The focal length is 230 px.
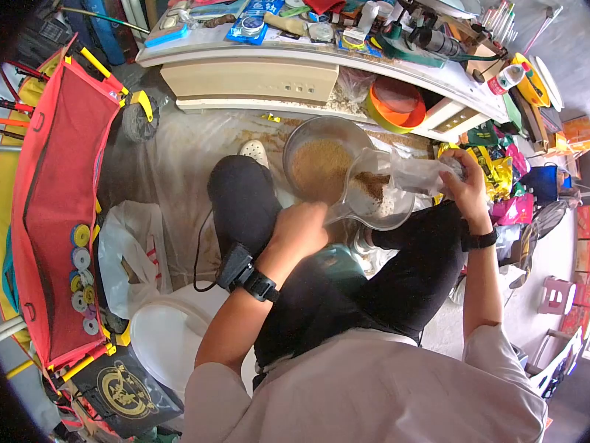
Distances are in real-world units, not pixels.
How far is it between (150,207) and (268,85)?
2.013ft

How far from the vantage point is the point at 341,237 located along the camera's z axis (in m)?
0.852

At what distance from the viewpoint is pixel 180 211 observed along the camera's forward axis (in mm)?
839

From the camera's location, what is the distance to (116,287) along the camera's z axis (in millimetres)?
600

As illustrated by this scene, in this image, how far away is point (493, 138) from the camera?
0.756 metres

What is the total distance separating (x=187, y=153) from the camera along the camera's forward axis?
0.843 meters

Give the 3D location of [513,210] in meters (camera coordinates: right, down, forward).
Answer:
(1.119, -0.050, 0.751)

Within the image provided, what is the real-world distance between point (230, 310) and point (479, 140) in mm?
1249

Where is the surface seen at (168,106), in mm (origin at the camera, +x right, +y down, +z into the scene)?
(-595, -518, 821)

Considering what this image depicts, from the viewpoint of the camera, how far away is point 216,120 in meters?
0.837

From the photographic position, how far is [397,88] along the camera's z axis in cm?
66.8

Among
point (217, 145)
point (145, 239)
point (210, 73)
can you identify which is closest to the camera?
point (210, 73)

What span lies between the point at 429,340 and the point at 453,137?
1014 mm

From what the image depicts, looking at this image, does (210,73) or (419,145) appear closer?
(210,73)

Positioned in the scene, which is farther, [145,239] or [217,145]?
[217,145]

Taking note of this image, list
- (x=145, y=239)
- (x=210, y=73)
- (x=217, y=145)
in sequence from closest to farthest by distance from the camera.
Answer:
(x=210, y=73) < (x=145, y=239) < (x=217, y=145)

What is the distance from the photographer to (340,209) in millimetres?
421

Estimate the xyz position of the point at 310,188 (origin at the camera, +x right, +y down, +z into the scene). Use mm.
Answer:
(59, -126, 860)

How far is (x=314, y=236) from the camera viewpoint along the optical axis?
0.362 m

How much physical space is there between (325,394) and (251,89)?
2.749 ft

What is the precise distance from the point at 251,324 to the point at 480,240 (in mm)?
387

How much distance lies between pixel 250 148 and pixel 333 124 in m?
0.338
